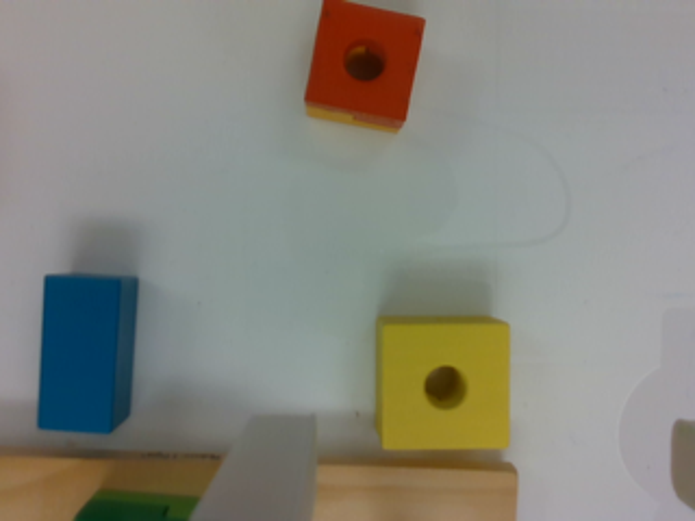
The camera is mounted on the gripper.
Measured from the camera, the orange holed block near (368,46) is 26 cm away.
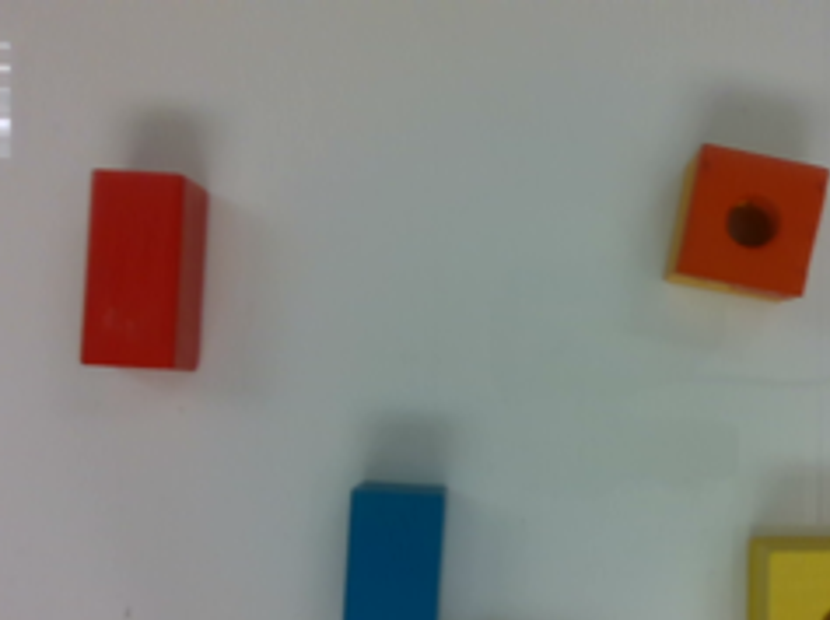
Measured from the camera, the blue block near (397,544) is 33 cm away.
